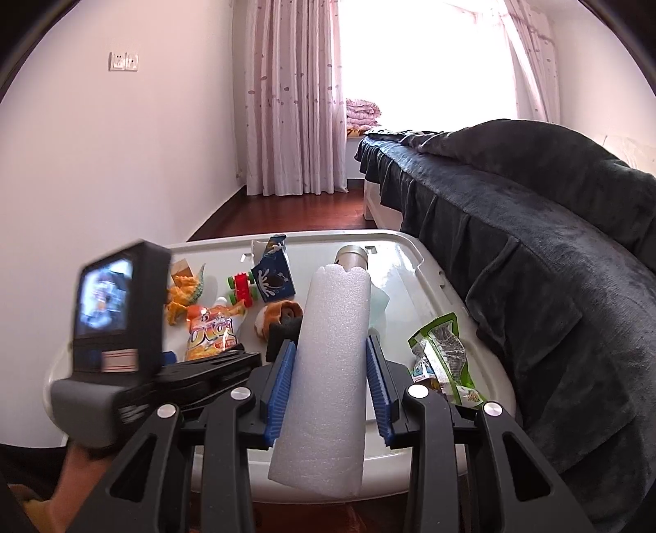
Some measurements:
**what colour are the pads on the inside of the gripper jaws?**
Blue

**What's the range from the camera to the green wrapper at (443, 361) (centimeters)? Round it. Leave out the unit.**
20

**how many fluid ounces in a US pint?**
16 fluid ounces

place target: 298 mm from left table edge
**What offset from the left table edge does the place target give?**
The place target is 298 mm from the left table edge.

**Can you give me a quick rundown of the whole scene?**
A gripper is over a table holding snack packets, small toys and other clutter, with a white foam-like roll between its jaws. A handheld device with a lit screen is at the left. Behind the table there's a bedroom with a bed, a bright window and curtains.

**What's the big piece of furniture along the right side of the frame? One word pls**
Bed

**How far off is the surface at (356, 276) from whoever took this picture (centimeters)? Round it. Leave out the unit.**
14

**how far behind the surface at (440, 391), depth-wise, is the surface at (404, 132) (centimeters)? Round it. Leave out the unit.**
64

